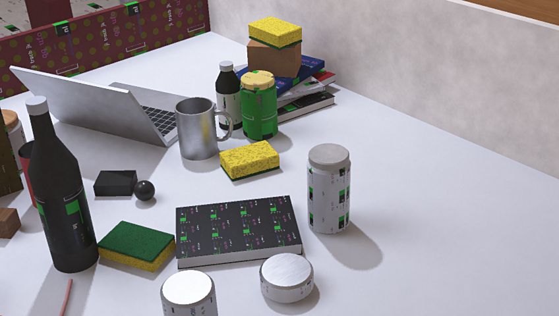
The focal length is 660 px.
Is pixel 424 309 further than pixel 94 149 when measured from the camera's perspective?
No

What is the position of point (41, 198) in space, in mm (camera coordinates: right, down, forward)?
(-366, 62, 1009)

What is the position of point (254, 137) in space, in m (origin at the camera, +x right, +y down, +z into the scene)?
(-0.054, -0.044, 1.423)

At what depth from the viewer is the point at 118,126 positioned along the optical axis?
4.650 feet

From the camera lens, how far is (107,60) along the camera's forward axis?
180.5 cm

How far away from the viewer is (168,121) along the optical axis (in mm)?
1494

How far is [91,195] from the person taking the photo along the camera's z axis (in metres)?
1.276

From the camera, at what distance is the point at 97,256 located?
1.108 meters

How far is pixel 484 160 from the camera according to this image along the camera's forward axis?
133.3 cm

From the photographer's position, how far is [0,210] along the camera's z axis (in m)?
1.175

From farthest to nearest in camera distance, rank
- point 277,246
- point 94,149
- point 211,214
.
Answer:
point 94,149 → point 211,214 → point 277,246

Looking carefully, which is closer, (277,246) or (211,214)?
(277,246)

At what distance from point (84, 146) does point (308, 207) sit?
1.881ft

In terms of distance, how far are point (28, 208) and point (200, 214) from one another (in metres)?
0.345

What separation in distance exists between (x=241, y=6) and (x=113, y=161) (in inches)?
26.53

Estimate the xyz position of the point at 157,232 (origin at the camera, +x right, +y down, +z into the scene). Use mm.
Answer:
(-210, 127, 1125)

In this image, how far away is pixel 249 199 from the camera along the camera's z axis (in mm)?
1246

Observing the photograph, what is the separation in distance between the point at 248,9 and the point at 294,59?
0.380 metres

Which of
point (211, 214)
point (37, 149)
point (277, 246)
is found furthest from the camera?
point (211, 214)

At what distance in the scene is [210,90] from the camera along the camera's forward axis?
1.653 metres

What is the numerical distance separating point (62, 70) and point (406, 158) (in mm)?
945

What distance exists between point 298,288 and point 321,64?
0.752 metres
